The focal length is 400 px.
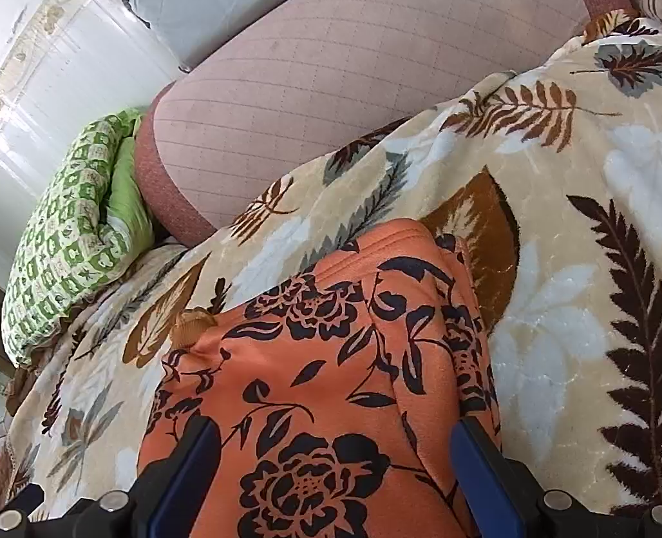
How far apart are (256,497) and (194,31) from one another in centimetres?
64.5

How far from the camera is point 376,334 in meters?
0.205

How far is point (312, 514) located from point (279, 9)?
59.9 cm

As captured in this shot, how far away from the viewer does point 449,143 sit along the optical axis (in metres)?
0.333

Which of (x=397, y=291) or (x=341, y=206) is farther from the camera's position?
(x=341, y=206)

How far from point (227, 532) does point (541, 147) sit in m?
0.336

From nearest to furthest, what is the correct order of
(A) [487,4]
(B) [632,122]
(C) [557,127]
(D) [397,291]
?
(D) [397,291], (B) [632,122], (C) [557,127], (A) [487,4]

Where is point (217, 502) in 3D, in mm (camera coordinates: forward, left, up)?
(169, 58, -116)

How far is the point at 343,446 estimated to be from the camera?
160 millimetres

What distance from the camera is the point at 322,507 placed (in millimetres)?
138

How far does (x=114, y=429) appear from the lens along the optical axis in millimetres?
372

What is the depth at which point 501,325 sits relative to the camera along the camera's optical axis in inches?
8.35

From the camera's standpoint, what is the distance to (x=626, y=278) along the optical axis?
0.177m

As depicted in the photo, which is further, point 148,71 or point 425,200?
point 148,71

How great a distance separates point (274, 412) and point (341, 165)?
32.3 cm

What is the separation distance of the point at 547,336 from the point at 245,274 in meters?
0.307

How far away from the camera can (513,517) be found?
0.212 feet

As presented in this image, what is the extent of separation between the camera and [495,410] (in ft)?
0.531

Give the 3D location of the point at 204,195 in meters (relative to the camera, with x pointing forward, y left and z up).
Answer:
(0.559, 0.186, 0.111)

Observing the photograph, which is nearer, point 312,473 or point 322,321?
point 312,473

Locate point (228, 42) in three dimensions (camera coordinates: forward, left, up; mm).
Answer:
(548, 163, 370)

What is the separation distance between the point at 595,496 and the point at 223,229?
52.1 cm

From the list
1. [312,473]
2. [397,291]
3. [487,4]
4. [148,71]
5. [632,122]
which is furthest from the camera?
[148,71]
